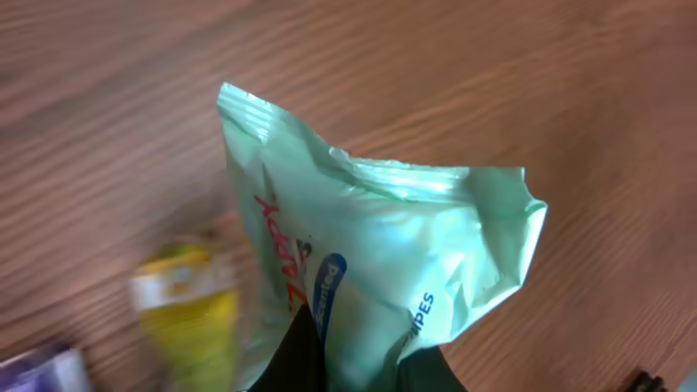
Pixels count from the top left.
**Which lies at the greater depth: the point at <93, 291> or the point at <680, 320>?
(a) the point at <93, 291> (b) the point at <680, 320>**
(b) the point at <680, 320>

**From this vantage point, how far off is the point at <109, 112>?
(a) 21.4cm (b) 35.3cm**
(a) 21.4cm

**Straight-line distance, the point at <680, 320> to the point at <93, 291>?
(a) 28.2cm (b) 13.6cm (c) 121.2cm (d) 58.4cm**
(d) 58.4cm

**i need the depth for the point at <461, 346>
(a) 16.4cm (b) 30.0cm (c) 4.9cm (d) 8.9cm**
(b) 30.0cm

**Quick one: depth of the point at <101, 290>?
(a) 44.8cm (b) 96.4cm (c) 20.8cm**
(c) 20.8cm

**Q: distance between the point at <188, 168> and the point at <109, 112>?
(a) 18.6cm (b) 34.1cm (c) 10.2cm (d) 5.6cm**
(d) 5.6cm

